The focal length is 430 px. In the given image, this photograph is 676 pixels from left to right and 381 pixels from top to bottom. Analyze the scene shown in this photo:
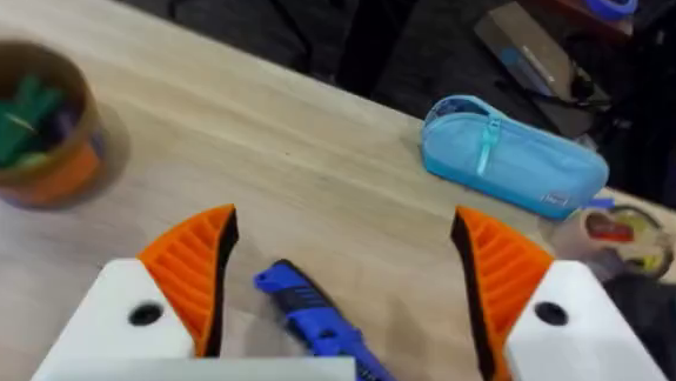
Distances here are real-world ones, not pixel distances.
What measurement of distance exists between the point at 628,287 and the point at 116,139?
0.611 metres

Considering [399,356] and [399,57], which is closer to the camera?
[399,356]

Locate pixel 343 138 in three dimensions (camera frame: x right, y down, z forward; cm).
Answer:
(0.7, -6.6, 54.4)

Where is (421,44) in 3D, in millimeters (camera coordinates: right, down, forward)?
(335, -589, 1732)

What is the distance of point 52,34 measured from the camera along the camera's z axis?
1.675 ft

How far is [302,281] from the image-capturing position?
0.431 metres

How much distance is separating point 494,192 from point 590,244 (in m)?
0.121

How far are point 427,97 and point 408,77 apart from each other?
0.347 feet

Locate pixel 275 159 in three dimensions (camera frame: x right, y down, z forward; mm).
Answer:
(-74, -37, 512)

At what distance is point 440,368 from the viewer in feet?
1.494

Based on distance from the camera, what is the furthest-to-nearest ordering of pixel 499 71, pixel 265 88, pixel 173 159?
pixel 499 71 > pixel 265 88 > pixel 173 159

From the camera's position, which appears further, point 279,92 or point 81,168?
point 279,92

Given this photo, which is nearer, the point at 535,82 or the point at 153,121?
the point at 153,121

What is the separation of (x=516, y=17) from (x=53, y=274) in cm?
187.3

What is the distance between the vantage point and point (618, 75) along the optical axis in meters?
1.878

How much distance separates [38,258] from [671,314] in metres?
0.658

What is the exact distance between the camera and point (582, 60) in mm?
1874

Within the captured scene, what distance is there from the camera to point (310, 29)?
159.8 cm

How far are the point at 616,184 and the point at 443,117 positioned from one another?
1.443m

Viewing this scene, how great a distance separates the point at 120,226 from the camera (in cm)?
44.5

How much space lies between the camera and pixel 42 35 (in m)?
0.507

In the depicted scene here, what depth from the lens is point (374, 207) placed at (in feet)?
1.688

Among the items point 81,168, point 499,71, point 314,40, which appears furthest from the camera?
point 499,71
